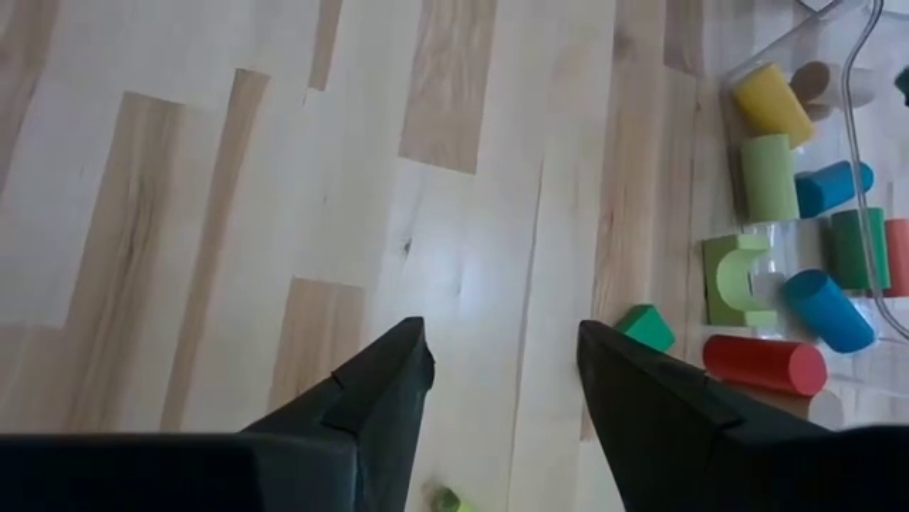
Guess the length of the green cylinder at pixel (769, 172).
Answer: Tip to tip, the green cylinder at pixel (769, 172) measures about 5.9 centimetres.
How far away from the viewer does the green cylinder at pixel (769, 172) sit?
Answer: From the lens, the green cylinder at pixel (769, 172) is about 31.8 centimetres away.
